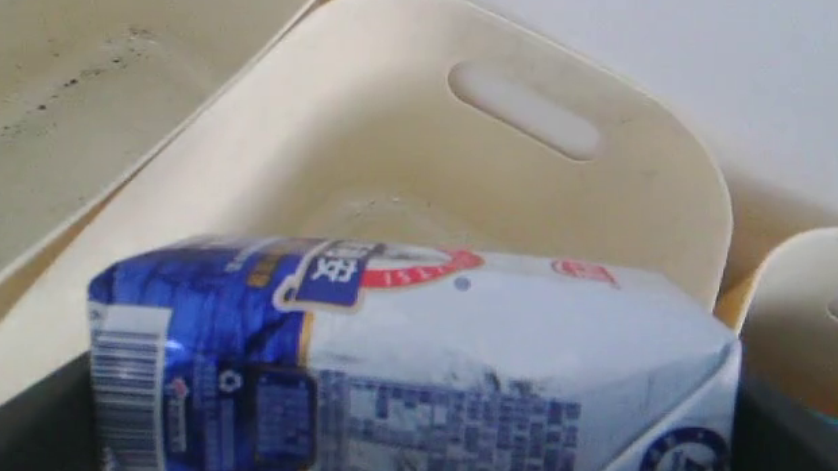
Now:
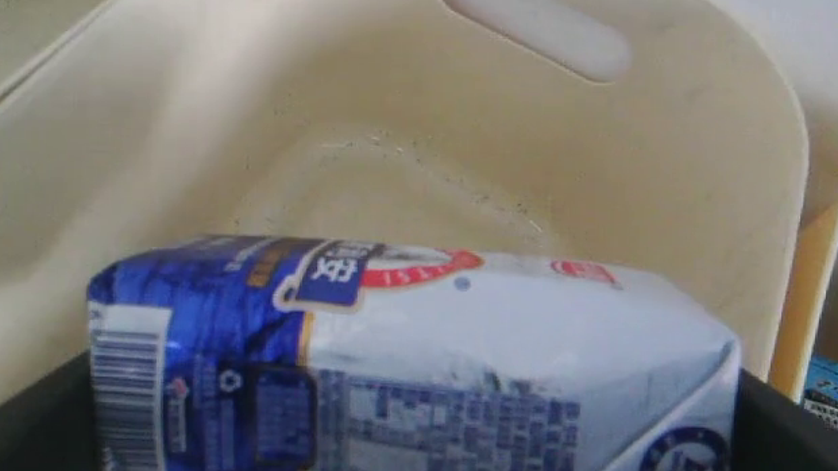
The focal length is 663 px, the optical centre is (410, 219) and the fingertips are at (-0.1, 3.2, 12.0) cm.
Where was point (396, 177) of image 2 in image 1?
[411, 232]
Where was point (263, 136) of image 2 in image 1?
[301, 198]
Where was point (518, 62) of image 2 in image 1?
[513, 142]
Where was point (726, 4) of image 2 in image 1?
[673, 106]
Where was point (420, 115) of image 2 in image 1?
[433, 180]
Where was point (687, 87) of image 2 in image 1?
[645, 168]
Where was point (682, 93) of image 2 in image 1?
[641, 172]
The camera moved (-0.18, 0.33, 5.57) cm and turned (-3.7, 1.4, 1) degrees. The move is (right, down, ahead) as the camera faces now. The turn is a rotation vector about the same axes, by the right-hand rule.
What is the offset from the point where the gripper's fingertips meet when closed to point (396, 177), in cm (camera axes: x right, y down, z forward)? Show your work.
In image 1: (411, 232)
Lens distortion: small, but there's too little parallax to triangulate reliably
Estimated depth ≈ 32.7 cm
Right of the camera = (x - centre x) × depth / focal length = (396 - 410) × 32.7 / 663 = -0.7 cm
Down from the camera = (y - centre y) × depth / focal length = (177 - 219) × 32.7 / 663 = -2.1 cm
Offset = (right, down, depth) - fingertips = (-0.7, -2.1, 32.7) - (-0.1, 3.2, 12.0) = (-0.6, -5.3, 20.7) cm
Between the fingers? no
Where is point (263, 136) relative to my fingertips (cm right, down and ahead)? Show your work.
In image 1: (301, 198)
Lens distortion: small
With the camera's turn undone = (301, 198) rotated by (3.7, -1.4, -1) degrees = (283, 157)
Parallax in y = 157 - 136 = 21 px
Pixels from centre = 157 - 219 = -62 px
Depth = (focal length × move down - pixels from centre × move ahead) / parallax = (663 × 0.33 - (-62) × 5.57) / 21 = (218.79 - (-345.34)) / 21 = 564.13 / 21 = 26.9 cm
Right of the camera = (x - centre x) × depth / focal length = (263 - 410) × 26.9 / 663 = -6.0 cm
Down from the camera = (y - centre y) × depth / focal length = (136 - 219) × 26.9 / 663 = -3.4 cm
Offset = (right, down, depth) - fingertips = (-6.0, -3.4, 26.9) - (-0.1, 3.2, 12.0) = (-5.9, -6.6, 14.9) cm
Between the fingers? no
